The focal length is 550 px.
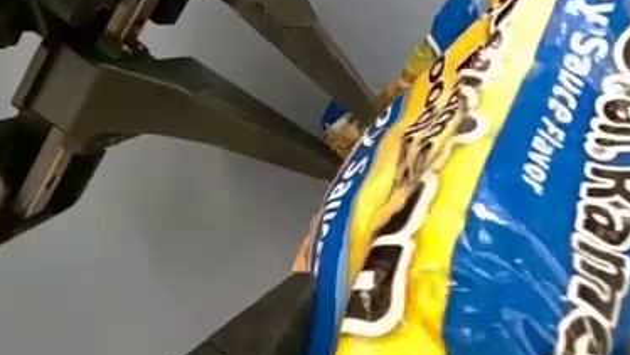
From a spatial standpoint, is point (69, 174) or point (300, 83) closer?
point (69, 174)

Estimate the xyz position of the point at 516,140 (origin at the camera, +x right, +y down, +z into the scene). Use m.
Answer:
(0.026, -0.005, 0.070)

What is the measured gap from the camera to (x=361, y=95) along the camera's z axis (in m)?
0.167

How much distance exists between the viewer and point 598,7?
0.078 metres

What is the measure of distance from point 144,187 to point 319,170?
0.331 ft

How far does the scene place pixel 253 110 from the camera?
17.2cm

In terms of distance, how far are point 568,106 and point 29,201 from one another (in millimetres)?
152

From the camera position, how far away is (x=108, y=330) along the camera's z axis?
0.770 feet

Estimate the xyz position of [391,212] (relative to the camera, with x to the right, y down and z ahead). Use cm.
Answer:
(1.1, 0.5, 7.6)

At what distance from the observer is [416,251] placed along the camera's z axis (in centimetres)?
6.7

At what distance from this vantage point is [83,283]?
252 mm

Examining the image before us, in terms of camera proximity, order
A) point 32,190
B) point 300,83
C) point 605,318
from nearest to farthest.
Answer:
1. point 605,318
2. point 32,190
3. point 300,83

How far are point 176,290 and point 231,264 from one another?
0.029 metres

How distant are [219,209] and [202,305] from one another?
0.037m

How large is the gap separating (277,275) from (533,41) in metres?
0.134

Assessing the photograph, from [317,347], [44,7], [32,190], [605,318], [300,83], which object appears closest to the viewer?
[605,318]

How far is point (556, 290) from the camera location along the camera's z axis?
6.1 centimetres

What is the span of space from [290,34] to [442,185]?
0.101m

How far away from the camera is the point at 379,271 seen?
2.71 inches

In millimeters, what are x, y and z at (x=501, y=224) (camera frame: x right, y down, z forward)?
(22, 6, 64)

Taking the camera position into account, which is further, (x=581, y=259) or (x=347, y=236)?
(x=347, y=236)

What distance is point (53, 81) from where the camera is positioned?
15.2cm

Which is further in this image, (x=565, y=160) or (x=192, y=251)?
(x=192, y=251)
